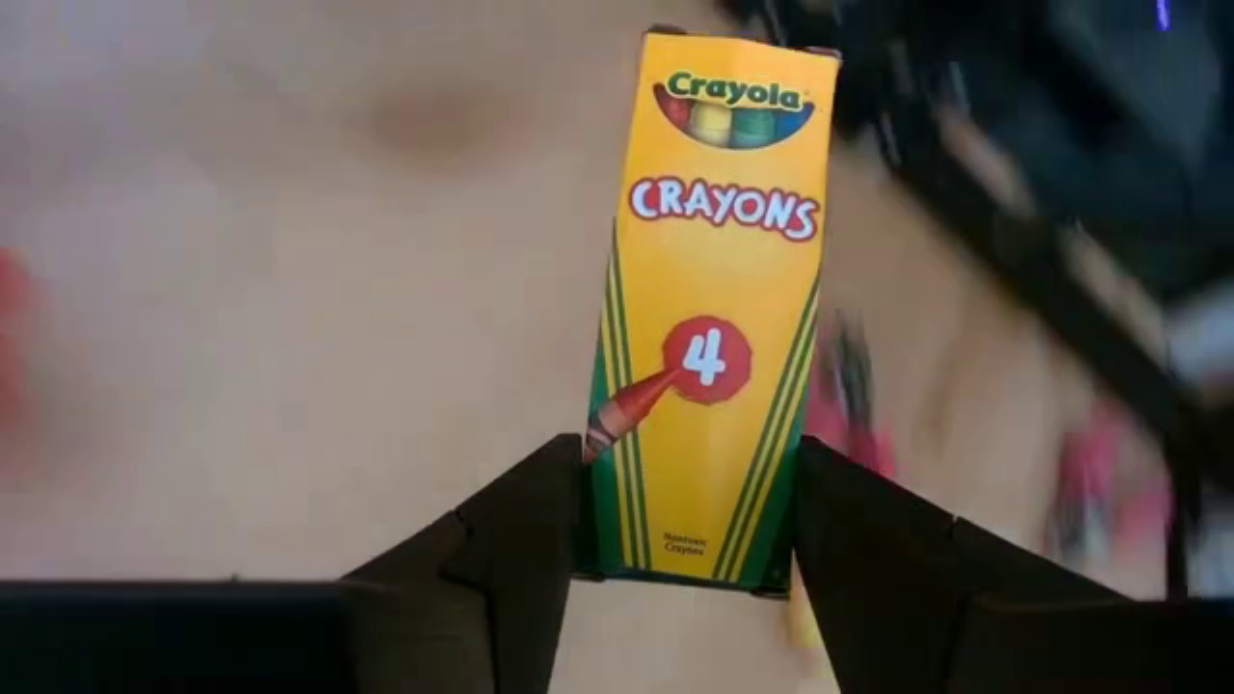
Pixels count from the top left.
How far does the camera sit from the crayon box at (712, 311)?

Approximately 4 in

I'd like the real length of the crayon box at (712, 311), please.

Approximately 4 in

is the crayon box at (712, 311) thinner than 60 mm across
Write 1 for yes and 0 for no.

1

